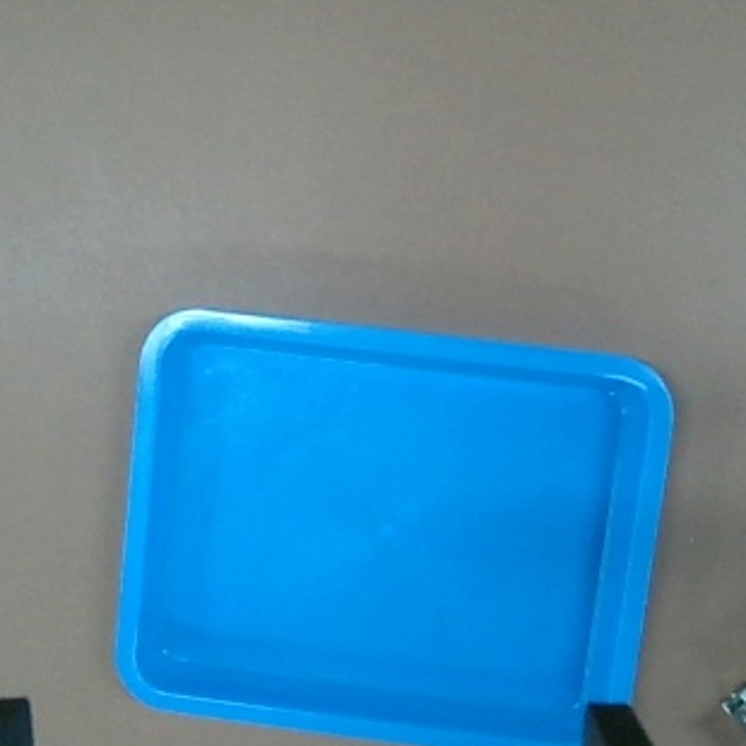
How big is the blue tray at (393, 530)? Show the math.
True span ≈ 33.2 cm
Edge pixels: (129, 504), (650, 567)
Span in the image = √((650 − 129)² + (567 − 504)²) = 525 px
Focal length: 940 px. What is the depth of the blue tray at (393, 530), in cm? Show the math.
Distance from the camera = focal length × true span ÷ span in the image = 940 × 33.2 ÷ 525 = 59.4 cm
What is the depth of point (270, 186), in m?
0.602
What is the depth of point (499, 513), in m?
0.614
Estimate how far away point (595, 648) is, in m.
0.609
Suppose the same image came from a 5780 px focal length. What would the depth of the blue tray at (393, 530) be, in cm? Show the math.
Distance from the camera = focal length × true span ÷ span in the image = 5780 × 33.2 ÷ 525 = 365.5 cm
